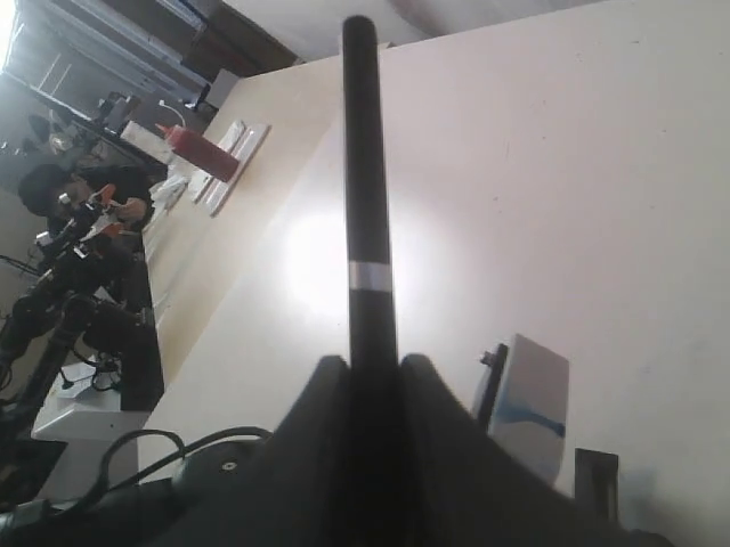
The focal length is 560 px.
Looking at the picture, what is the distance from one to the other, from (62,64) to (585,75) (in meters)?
4.14

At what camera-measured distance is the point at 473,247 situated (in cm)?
46.0

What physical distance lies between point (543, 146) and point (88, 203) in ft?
5.31

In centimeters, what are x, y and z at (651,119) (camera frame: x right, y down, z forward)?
(19.2, -8.7, 37.7)

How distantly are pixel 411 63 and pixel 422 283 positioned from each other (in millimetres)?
410

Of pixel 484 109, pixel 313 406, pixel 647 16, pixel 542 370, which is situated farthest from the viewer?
pixel 484 109

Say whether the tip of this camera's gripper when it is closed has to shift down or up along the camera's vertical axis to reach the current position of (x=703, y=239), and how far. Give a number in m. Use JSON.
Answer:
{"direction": "up", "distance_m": 0.039}

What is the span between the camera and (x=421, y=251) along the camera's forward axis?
52.2 centimetres

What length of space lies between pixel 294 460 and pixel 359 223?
0.173ft

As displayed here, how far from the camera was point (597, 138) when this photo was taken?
409 mm

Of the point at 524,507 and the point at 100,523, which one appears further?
the point at 100,523

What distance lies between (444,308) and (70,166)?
85.13 inches

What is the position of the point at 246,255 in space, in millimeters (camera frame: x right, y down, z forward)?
(-201, 11, 968)

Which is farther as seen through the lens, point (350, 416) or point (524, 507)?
point (350, 416)

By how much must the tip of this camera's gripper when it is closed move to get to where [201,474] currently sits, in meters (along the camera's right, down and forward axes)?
(-0.073, 0.066, 0.130)

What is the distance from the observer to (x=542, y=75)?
50.7cm

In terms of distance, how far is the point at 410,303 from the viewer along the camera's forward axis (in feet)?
1.62

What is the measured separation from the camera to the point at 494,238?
0.45 m

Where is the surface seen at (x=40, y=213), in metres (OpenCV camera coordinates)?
(-1.191, -0.133, 2.090)

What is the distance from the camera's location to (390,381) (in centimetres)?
10.8

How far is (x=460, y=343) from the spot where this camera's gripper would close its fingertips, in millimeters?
306

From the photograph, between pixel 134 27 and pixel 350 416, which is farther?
pixel 134 27

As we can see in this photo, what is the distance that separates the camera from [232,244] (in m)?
1.08

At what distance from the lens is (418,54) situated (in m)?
0.78

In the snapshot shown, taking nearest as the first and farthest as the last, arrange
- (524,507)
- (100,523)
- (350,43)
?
(524,507) → (350,43) → (100,523)

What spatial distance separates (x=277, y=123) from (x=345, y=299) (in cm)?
81.7

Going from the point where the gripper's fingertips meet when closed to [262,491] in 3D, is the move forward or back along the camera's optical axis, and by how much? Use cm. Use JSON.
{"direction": "back", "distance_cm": 4.8}
